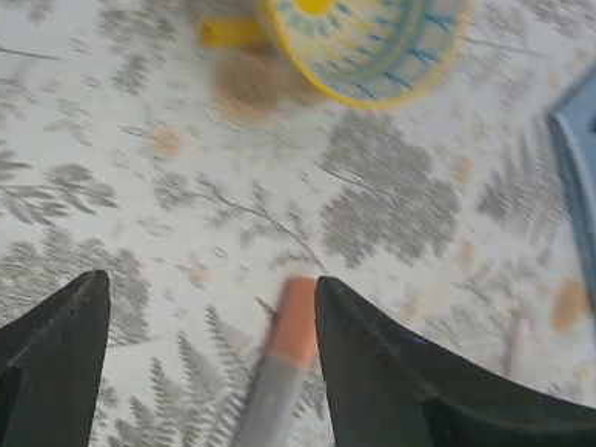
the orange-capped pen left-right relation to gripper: right
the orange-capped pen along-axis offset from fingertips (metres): 0.05
